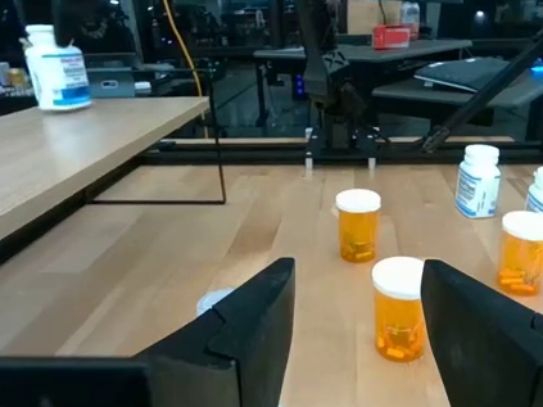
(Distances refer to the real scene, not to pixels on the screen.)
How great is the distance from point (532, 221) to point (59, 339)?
1.360 ft

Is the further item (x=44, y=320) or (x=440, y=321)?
(x=44, y=320)

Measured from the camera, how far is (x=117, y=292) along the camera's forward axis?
419 millimetres

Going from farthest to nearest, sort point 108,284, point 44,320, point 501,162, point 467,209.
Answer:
point 501,162
point 467,209
point 108,284
point 44,320

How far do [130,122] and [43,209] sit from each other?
0.18 metres

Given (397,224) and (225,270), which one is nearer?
(225,270)

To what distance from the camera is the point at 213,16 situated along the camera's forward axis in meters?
3.04

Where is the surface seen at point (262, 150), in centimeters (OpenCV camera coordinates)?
(-1.4, -9.6, 77.1)

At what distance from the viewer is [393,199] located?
572mm

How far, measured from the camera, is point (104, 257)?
1.586 feet

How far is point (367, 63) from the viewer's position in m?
1.04

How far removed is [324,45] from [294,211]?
0.27 metres

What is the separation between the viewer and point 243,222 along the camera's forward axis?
541 mm

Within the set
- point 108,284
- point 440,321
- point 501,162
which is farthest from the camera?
point 501,162

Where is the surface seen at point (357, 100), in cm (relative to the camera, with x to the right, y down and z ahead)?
(14.2, -16.8, 67.0)

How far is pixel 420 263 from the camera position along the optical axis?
0.29 meters

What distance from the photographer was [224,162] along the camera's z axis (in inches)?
30.20

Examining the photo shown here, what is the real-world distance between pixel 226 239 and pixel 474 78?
77.2cm

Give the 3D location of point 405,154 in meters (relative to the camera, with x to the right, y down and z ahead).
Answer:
(0.234, -0.085, 0.705)

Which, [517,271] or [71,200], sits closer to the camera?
[517,271]

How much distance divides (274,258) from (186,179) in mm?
304

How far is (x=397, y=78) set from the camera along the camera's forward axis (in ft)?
3.64

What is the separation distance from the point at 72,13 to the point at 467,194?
0.49m
